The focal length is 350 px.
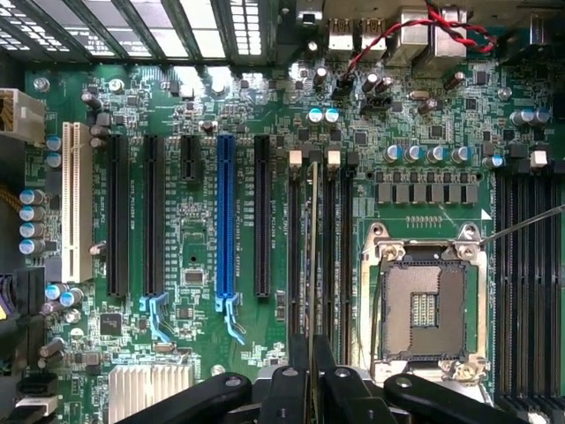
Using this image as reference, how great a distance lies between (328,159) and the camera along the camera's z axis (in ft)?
0.607

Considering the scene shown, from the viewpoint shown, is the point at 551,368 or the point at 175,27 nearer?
the point at 175,27

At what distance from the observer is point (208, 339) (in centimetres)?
20.1

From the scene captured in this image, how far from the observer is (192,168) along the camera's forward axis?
0.193 metres

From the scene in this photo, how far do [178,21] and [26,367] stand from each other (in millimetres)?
194

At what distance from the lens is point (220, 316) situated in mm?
201

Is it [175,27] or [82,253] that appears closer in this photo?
[175,27]

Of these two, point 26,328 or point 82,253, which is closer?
point 26,328

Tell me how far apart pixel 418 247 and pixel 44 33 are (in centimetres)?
22.7

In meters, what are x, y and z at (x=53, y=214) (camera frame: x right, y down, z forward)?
(-0.130, -0.001, 0.197)

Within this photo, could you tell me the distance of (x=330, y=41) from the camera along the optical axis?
0.188 meters

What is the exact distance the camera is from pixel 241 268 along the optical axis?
0.202 meters

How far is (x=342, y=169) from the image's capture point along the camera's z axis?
20.1 cm

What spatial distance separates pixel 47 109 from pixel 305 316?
190mm

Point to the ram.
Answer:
(312, 255)

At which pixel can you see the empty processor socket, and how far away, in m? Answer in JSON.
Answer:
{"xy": [424, 305], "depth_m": 0.205}

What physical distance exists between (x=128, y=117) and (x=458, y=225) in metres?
0.204

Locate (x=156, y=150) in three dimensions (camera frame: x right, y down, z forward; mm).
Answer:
(-70, -37, 195)

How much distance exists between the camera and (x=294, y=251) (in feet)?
0.661
